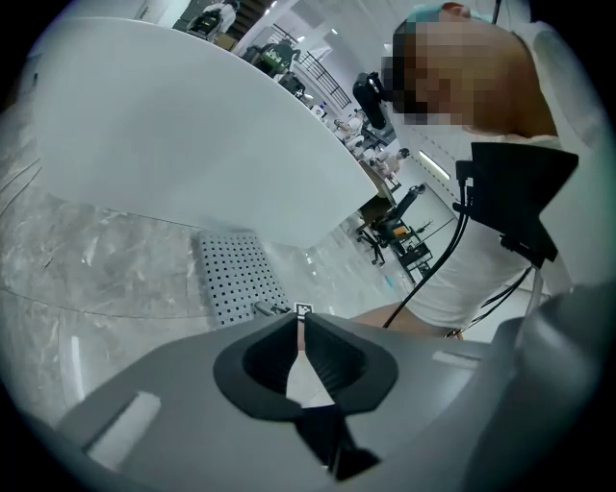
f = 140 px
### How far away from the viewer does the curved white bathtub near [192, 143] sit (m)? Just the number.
0.273

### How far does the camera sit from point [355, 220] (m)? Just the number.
2.723

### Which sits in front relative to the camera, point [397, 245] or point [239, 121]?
point [239, 121]

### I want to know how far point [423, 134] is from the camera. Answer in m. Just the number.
2.648

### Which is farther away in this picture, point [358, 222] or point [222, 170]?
point [358, 222]

